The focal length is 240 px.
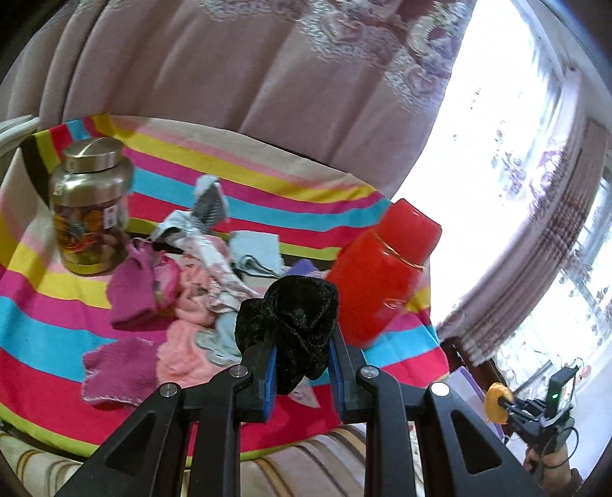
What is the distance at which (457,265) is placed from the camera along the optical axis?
1130mm

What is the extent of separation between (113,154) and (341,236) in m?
0.548

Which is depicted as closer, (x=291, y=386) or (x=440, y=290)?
(x=291, y=386)

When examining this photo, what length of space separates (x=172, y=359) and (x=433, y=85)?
830 millimetres

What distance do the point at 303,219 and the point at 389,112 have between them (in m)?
0.412

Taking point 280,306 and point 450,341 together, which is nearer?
point 280,306

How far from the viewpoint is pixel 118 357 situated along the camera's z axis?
0.165m

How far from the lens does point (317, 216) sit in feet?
2.147

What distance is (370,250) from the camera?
0.305 metres

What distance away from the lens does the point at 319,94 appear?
0.494m

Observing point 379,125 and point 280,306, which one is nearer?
point 280,306

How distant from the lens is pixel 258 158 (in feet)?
1.879

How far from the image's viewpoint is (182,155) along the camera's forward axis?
47.5 cm

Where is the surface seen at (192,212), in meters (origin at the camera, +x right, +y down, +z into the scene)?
(-0.177, -0.082, 0.347)

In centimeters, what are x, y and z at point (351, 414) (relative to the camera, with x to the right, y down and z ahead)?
(1.6, 4.9, 6.4)

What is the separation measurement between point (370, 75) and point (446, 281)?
3.696 ft

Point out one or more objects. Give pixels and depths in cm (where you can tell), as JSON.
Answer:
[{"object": "clear jar", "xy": [90, 214]}, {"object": "mauve curtain", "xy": [230, 69], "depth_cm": 39.5}, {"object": "black scrunchie", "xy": [295, 317], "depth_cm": 10.4}, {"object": "glossy red plastic bottle", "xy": [383, 268], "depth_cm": 28.8}, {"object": "striped cloth", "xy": [46, 325]}]

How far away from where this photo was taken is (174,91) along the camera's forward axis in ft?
1.245
